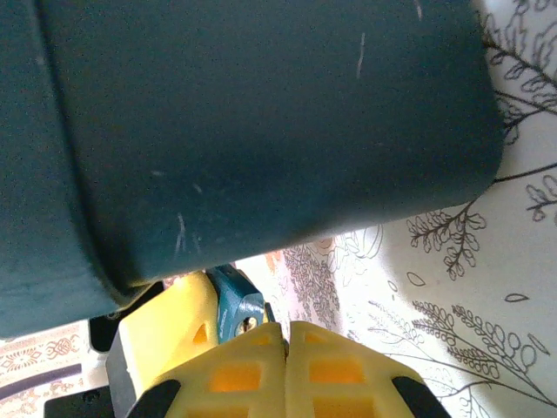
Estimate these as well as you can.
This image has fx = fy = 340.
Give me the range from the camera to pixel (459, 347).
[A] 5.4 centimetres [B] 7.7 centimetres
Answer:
B
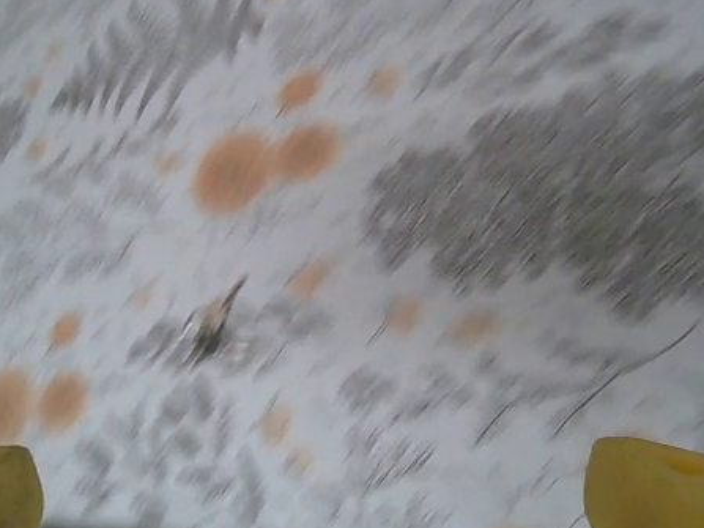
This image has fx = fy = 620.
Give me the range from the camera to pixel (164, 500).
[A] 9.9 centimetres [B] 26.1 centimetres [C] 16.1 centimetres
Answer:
B
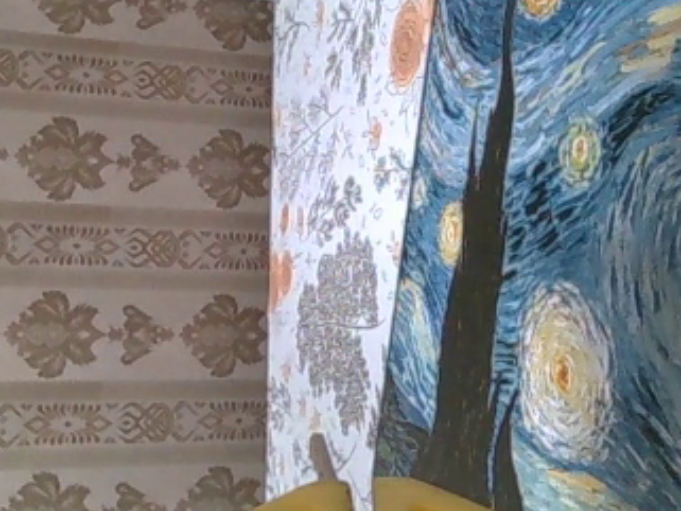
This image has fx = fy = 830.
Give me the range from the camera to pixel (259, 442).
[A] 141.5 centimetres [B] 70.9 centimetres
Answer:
B
